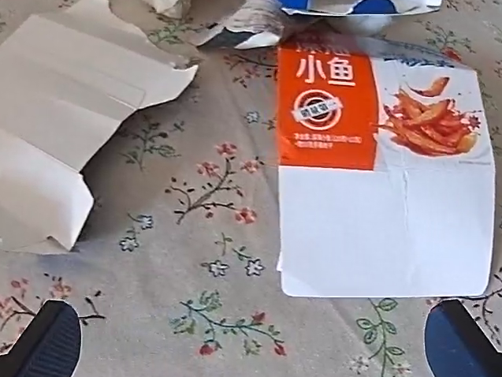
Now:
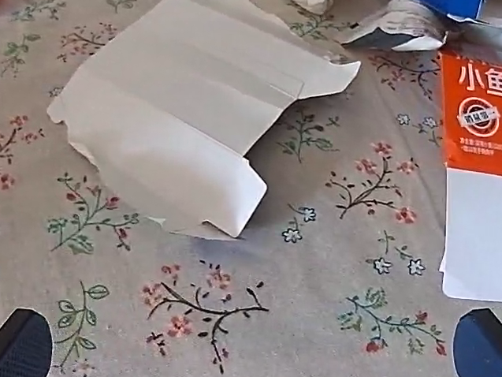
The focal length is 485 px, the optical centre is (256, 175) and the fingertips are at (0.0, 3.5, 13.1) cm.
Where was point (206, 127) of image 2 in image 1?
[48, 146]
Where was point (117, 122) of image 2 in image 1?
out of view
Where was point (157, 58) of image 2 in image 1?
[13, 82]
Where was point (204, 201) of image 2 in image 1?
[45, 218]
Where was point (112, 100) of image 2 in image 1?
out of view
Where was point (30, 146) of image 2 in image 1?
out of view
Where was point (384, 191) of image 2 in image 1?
[225, 192]
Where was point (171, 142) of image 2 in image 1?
[19, 163]
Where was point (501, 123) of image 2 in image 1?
[342, 113]
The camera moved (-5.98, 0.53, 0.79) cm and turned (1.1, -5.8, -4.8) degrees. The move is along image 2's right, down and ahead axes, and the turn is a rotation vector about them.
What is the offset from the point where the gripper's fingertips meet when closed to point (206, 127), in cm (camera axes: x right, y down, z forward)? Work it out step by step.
In image 1: (48, 146)
Lens distortion: too large to triangulate
Depth by eye ≈ 24.6 cm
Right of the camera = (x − centre x) × depth ÷ focal length = (206 − 256) × 24.6 ÷ 485 = -2.5 cm
Down from the camera = (y − centre y) × depth ÷ focal length = (127 − 175) × 24.6 ÷ 485 = -2.4 cm
Offset = (right, down, depth) − fingertips = (-2.5, -2.4, 24.6) − (0.0, 3.5, 13.1) = (-2.5, -5.9, 11.5) cm
Would the fingertips close on that exact spot? no
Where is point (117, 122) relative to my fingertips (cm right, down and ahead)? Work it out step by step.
In image 1: out of view, so can't triangulate
Depth by eye ≈ 25.2 cm
Right of the camera ≈ -7.5 cm
Down from the camera ≈ -2.8 cm
Offset = (right, down, depth) − fingertips = (-7.5, -2.8, 25.2) − (0.0, 3.5, 13.1) = (-7.5, -6.3, 12.1) cm
Would the fingertips close on that exact spot? no
